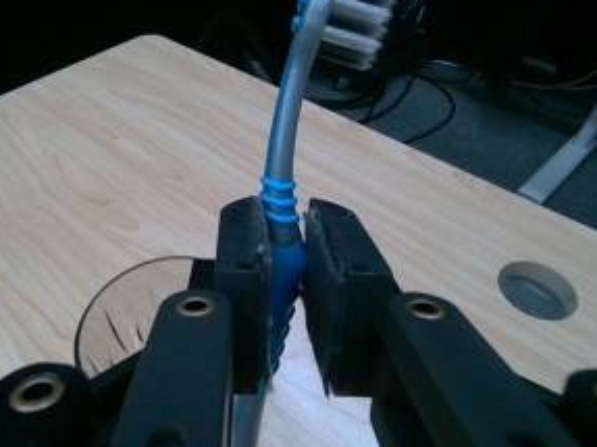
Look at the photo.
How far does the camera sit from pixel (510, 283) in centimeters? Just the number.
34.4
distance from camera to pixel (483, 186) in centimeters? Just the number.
40.5
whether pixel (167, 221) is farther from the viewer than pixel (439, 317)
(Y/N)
Y.
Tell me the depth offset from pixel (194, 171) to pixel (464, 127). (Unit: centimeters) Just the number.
125.3
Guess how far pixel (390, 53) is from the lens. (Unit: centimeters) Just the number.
181.2
